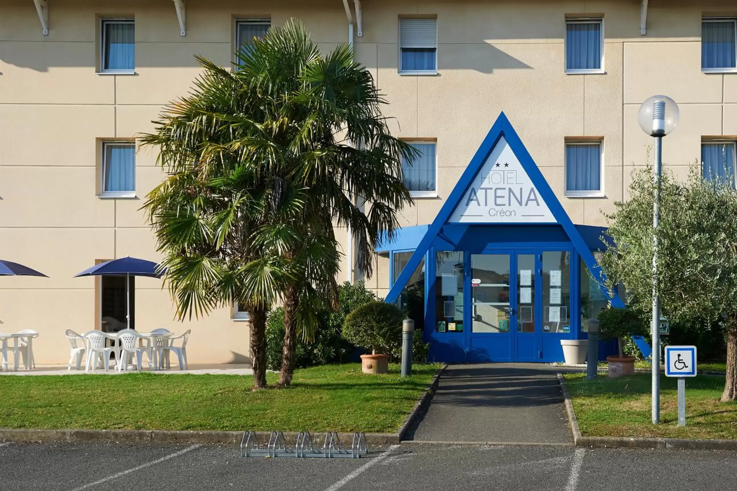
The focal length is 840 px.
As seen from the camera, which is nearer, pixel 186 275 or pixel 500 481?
pixel 500 481

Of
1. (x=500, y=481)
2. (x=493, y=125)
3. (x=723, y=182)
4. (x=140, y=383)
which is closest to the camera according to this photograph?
(x=500, y=481)

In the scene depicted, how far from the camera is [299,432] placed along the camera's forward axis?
32.9ft

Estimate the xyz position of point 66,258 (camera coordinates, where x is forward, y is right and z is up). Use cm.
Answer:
(1980, -712, -30)

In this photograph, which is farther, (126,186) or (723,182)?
(126,186)

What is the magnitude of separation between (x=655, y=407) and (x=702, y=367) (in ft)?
22.3

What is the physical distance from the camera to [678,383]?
10078 mm

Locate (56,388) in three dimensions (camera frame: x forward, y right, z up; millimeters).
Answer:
(13926, -5172, -2361)

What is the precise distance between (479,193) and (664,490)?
10044mm

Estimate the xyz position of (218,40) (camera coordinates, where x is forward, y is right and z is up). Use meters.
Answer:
(20.00, -3.57, 4.88)

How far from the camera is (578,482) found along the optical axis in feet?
25.5

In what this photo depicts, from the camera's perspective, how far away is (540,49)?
64.2 ft

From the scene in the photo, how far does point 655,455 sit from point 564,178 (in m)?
11.1

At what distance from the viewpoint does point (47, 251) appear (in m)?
19.8

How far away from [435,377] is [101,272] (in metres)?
7.31

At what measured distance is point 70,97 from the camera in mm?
19939

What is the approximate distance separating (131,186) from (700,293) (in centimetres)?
1400

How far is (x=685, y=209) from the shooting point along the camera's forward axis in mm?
10382

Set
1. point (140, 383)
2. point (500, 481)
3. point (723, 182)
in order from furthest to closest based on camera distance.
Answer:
point (140, 383) > point (723, 182) > point (500, 481)

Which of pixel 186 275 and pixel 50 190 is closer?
pixel 186 275

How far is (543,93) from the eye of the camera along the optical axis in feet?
64.0

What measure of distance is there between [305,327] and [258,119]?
10.8ft

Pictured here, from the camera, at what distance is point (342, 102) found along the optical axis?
12626mm
